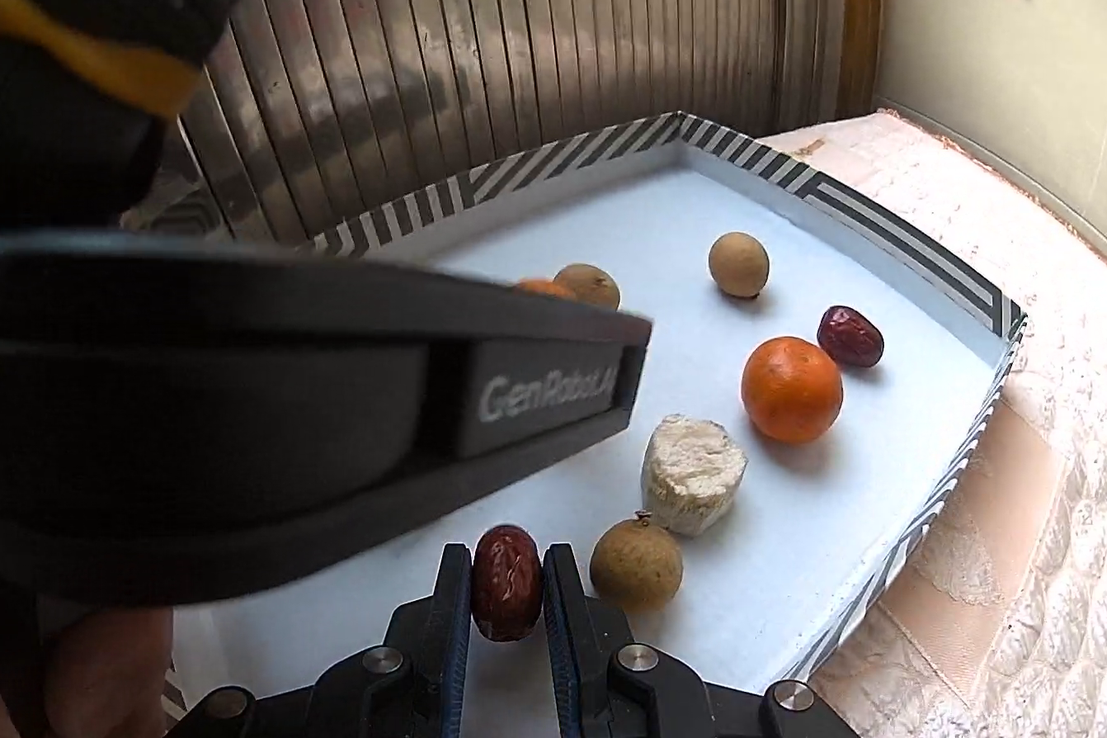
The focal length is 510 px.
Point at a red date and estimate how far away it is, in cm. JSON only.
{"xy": [506, 583], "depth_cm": 10.9}
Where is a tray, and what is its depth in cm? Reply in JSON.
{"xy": [906, 234], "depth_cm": 16.4}
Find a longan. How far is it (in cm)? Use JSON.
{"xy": [637, 564], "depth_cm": 11.2}
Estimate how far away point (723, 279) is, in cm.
18.0
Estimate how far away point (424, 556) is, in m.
0.142
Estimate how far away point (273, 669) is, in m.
0.125
